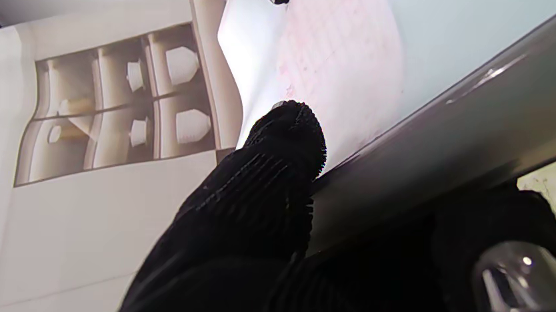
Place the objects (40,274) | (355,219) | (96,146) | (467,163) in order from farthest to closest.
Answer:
(96,146)
(40,274)
(355,219)
(467,163)

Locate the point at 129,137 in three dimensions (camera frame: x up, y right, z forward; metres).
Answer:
(0.043, -0.328, 0.884)

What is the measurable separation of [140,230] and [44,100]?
43.0 cm

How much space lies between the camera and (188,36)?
990 mm

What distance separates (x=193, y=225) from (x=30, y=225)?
87.1 cm

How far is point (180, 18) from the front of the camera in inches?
40.04

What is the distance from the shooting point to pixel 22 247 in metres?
0.773

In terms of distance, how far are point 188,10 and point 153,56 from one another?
166 mm

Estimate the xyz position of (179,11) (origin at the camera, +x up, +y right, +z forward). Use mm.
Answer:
(389, -257, 1027)

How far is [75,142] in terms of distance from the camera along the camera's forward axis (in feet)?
2.914

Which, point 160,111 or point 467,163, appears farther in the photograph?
point 160,111

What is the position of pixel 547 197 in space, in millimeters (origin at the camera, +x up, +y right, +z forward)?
(-32, 210, 255)

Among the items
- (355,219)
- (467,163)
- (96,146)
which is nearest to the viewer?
(467,163)

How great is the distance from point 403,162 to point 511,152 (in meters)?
0.023

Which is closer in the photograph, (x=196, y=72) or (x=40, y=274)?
(x=40, y=274)

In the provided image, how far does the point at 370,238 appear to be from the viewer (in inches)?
3.57

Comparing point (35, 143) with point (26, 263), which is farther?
point (35, 143)

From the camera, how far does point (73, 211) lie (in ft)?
2.630

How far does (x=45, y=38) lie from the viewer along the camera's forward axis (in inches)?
40.62

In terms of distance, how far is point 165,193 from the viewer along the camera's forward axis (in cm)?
80.7

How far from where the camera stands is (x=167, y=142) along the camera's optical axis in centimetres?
86.8

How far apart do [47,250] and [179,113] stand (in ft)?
1.227

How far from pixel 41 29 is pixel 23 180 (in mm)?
438
